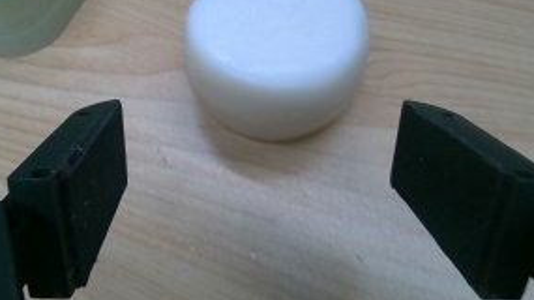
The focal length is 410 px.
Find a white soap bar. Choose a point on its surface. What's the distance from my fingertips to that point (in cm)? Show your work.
Where the fingertips would meet: pixel (258, 136), depth ≈ 11.2 cm
White soap bar: pixel (278, 19), depth ≈ 13.9 cm
Ahead = object depth - fingertip depth = 13.9 - 11.2 = 2.7 cm
Right of the fingertips ≈ 0.9 cm
Down from the fingertips ≈ -3.8 cm
Straight-line distance = √(ahead² + right² + down²) = √(2.7² + 0.9² + (-3.8)²) = 4.7 cm
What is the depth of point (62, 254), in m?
0.066
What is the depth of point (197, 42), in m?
0.138
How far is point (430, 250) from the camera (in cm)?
13.0
